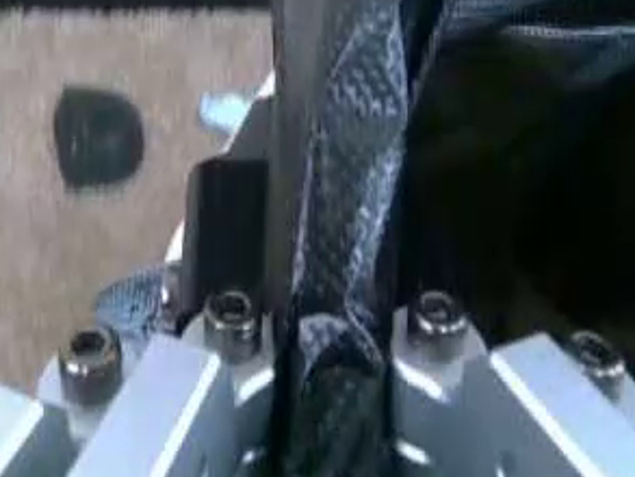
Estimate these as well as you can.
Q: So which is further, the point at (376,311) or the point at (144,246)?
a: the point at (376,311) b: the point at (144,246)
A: b
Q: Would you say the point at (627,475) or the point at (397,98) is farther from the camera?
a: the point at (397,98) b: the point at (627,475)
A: a
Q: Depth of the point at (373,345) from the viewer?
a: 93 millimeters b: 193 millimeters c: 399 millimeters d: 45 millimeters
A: a
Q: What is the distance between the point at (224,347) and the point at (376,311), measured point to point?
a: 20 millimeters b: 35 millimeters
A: a
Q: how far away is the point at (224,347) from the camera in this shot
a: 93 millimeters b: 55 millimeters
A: a
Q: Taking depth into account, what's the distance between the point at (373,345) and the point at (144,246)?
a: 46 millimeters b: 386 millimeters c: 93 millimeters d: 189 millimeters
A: b
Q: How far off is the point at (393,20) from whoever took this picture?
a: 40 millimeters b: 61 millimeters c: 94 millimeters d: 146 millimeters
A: c
